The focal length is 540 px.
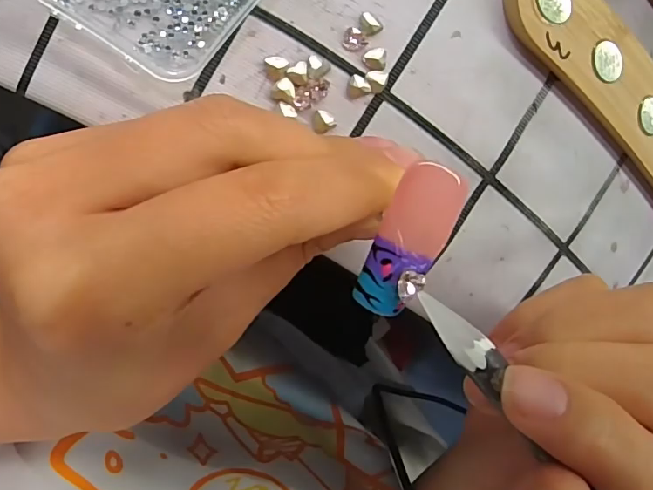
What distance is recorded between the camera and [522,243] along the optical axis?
0.157m

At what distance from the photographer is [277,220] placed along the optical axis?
0.086 m

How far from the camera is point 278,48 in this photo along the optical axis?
123mm

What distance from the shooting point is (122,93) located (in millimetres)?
116

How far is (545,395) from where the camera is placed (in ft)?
0.272

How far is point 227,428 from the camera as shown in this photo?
254 mm

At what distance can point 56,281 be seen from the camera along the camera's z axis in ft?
0.236

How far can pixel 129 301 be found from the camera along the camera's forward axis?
0.077 m

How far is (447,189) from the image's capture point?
9.6cm
